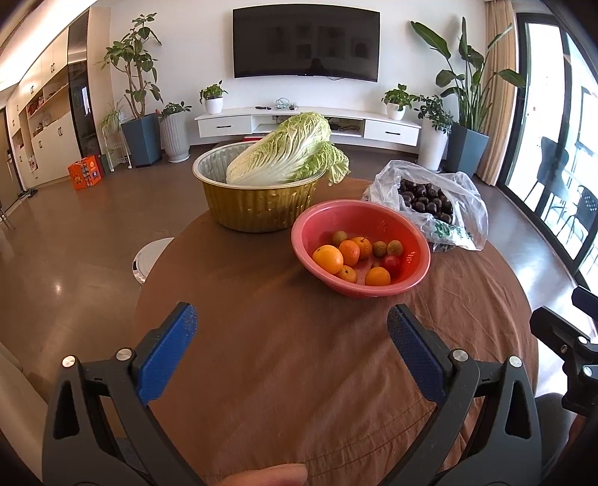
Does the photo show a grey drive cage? No
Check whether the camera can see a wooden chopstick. No
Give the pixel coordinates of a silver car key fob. Silver car key fob not found
Find the distance between the surface at column 205, row 145 and the camera. 2263 millimetres
Not the pixel distance, the real one: how far is the napa cabbage at column 284, row 151 from the surface at column 381, row 149? 2218 millimetres
At what distance from the camera does the gold foil basin appear? 350 millimetres
